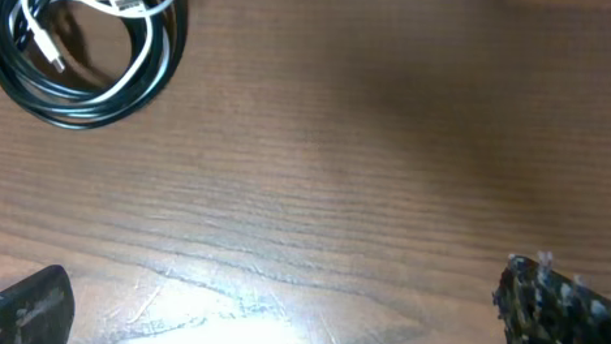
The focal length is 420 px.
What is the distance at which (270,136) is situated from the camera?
234mm

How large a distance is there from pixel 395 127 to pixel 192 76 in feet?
0.386

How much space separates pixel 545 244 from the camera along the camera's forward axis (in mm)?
225

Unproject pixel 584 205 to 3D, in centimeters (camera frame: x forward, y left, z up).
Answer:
(22.5, -14.2, -1.7)

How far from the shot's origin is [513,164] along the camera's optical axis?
22.7cm

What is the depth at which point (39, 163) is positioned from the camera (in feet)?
0.789

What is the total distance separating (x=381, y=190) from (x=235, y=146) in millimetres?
83

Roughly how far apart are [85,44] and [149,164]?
0.084 meters

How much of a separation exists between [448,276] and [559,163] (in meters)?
0.082

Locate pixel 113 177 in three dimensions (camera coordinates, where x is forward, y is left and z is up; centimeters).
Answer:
(23.8, 11.1, -0.3)

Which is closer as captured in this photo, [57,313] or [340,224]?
[57,313]

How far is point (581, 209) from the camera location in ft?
0.737

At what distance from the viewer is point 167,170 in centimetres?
23.6

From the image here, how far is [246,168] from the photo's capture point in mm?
234

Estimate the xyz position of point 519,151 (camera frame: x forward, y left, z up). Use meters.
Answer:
(0.227, -0.111, 0.011)

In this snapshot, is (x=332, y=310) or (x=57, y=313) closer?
(x=57, y=313)

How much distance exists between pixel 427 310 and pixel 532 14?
167mm

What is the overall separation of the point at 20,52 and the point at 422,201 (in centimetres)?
22.9

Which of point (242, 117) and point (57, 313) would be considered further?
point (242, 117)

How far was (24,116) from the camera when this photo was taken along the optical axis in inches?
9.53

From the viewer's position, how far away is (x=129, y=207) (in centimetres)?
23.7
